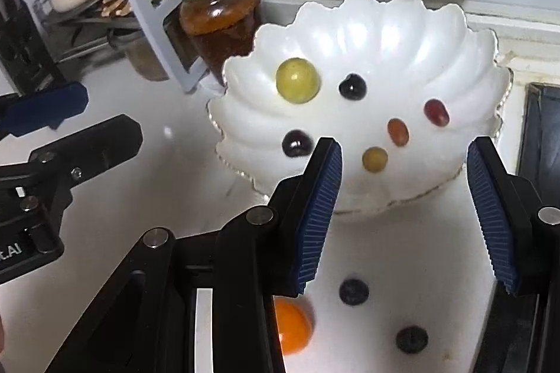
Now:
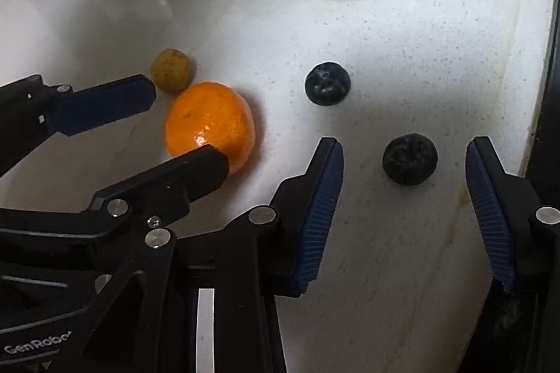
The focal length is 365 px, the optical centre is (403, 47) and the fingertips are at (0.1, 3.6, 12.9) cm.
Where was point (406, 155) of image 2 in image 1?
[410, 342]
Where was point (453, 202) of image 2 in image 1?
[440, 359]
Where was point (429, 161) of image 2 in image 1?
[424, 343]
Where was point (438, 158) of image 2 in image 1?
[429, 338]
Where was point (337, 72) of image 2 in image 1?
[360, 286]
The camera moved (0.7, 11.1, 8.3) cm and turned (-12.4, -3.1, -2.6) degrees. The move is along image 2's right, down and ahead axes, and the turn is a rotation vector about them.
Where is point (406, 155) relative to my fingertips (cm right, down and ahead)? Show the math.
In image 1: (410, 342)
Lens distortion: too large to triangulate
Estimated depth ≈ 14.4 cm
Right of the camera = (x - centre x) * depth / focal length = (406 - 403) * 14.4 / 365 = 0.1 cm
Down from the camera = (y - centre y) * depth / focal length = (155 - 47) * 14.4 / 365 = 4.3 cm
Offset = (right, down, depth) - fingertips = (0.1, 4.3, 14.4) - (0.1, 3.6, 12.9) = (0.0, 0.7, 1.5) cm
Between the fingers? maybe
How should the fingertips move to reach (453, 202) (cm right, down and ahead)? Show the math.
In image 1: (440, 359)
Lens distortion: too large to triangulate
Estimated depth ≈ 14.0 cm
Right of the camera ≈ 2.0 cm
Down from the camera ≈ 6.4 cm
Offset = (right, down, depth) - fingertips = (2.0, 6.4, 14.0) - (0.1, 3.6, 12.9) = (1.9, 2.8, 1.1) cm
Between the fingers? no
